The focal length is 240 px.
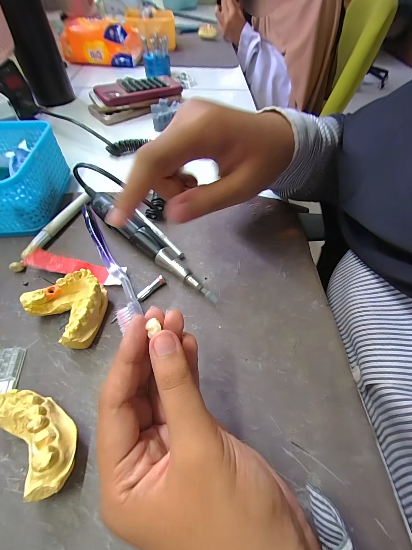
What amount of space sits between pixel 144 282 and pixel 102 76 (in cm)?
64.6

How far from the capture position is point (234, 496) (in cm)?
9.4

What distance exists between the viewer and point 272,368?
7.56 inches

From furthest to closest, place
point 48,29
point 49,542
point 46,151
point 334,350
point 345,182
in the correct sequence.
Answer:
point 48,29 > point 46,151 > point 345,182 > point 334,350 > point 49,542

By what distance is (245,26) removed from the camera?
71.5cm

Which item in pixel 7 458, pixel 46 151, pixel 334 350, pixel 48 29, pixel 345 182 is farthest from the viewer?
pixel 48 29

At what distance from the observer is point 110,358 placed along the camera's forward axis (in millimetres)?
193

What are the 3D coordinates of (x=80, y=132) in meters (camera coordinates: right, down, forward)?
(-0.199, -0.224, 0.385)

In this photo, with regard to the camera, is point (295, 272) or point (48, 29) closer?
point (295, 272)

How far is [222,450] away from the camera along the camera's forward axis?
0.102 metres

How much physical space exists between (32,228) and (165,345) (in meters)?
0.229

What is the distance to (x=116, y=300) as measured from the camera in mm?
224

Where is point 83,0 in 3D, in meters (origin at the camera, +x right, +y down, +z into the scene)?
(-0.317, -0.710, 0.630)

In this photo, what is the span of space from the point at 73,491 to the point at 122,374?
0.305 feet

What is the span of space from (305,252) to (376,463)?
0.181 m

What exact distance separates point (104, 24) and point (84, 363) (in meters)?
0.728

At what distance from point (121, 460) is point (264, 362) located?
122 millimetres

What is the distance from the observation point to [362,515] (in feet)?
0.471

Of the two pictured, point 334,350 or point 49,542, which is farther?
point 334,350

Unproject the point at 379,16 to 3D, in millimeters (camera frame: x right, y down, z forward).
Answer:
(446, -664, 626)

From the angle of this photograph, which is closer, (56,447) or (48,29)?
(56,447)

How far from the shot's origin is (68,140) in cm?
39.1

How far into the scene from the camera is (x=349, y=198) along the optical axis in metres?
0.213
